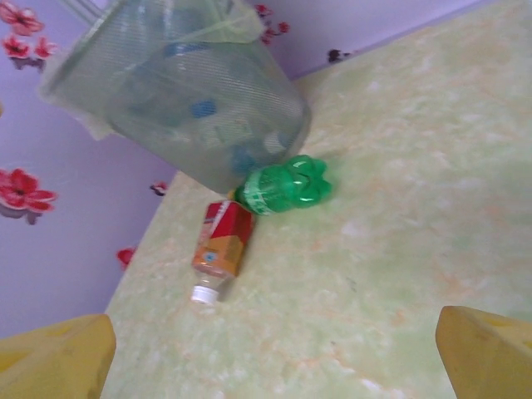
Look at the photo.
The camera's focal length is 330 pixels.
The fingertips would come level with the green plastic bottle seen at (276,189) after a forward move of 0.282 meters.
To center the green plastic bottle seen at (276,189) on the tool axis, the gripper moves 0.007 meters to the right and 0.076 meters down.
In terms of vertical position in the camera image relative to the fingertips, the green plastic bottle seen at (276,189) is further up.
